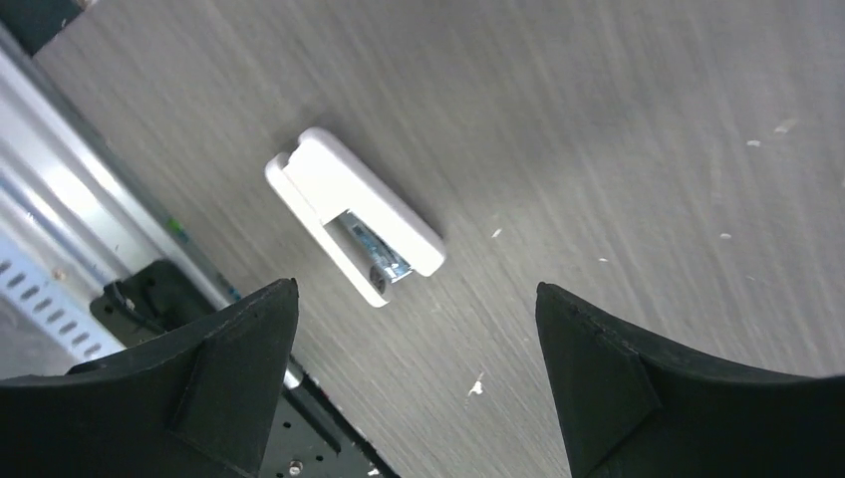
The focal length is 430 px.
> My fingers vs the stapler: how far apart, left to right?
Left: 26 mm.
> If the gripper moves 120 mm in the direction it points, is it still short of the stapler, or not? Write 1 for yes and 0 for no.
0
